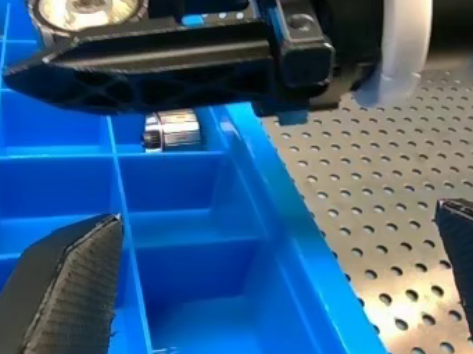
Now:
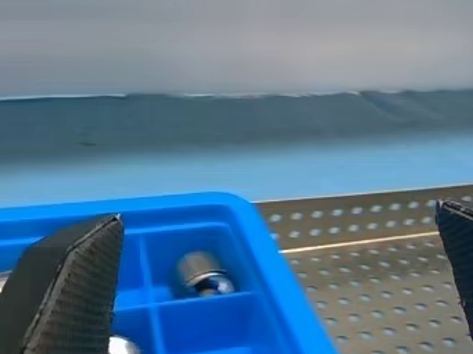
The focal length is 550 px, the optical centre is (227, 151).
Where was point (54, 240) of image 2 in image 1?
on the gripper
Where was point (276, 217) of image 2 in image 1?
hidden
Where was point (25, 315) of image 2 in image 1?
on the gripper
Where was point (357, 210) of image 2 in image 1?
hidden
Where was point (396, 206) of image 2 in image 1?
hidden
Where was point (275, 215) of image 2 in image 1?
hidden
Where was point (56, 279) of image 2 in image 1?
on the gripper
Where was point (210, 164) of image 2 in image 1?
out of view
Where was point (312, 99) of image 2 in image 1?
out of view
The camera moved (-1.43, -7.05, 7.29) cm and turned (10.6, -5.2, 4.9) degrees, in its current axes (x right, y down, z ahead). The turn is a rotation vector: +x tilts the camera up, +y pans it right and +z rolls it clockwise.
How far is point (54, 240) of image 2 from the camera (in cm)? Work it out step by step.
In image 1: it moves with the camera, so can't triangulate
Estimated depth: about 8.5 cm
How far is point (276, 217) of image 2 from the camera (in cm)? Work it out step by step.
In image 1: hidden, so can't triangulate
Estimated depth: about 37.3 cm
